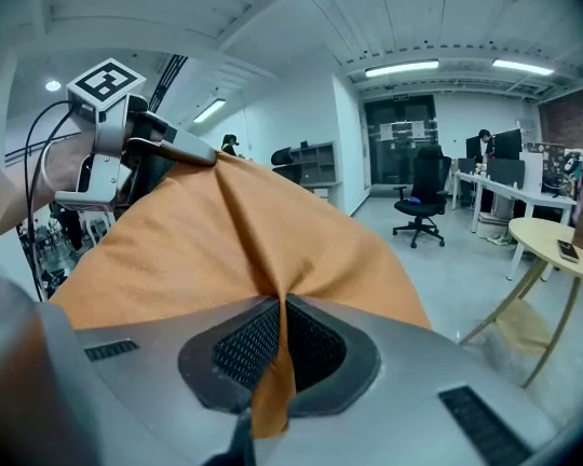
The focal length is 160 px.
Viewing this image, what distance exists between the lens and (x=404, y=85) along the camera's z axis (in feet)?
7.939

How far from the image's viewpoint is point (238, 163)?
0.183 m

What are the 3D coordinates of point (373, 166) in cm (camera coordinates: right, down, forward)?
(230.2, -181.4, 409.9)

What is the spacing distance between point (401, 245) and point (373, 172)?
319.1cm

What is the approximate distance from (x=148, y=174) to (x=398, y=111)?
5.187m

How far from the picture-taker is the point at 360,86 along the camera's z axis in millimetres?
2660

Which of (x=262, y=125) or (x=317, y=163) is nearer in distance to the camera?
(x=317, y=163)

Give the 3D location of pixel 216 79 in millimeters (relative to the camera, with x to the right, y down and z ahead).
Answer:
(-1319, -2714, 2004)

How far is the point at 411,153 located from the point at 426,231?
3.001 meters

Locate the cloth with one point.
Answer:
(273, 372)

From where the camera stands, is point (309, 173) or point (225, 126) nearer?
point (309, 173)

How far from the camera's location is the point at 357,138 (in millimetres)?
2846

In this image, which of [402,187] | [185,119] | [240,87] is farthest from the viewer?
[185,119]

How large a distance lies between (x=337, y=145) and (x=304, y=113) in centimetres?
76.0

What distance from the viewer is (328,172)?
7.457 ft

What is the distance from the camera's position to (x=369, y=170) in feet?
13.277

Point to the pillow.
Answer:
(229, 243)

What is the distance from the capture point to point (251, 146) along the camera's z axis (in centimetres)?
304.1

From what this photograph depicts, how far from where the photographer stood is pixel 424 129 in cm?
299.6
